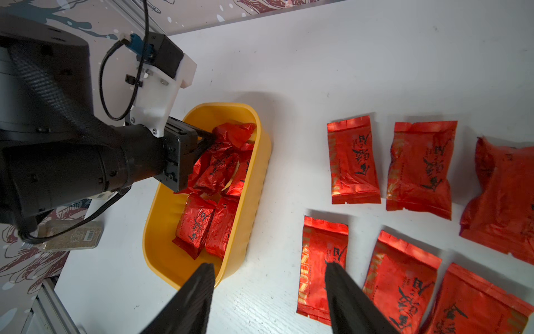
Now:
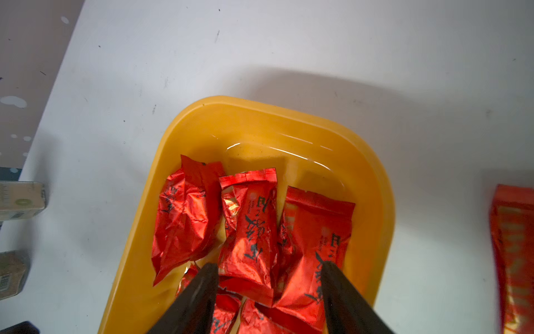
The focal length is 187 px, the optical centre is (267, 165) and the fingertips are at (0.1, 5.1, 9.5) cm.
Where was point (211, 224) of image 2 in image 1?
[205, 161]
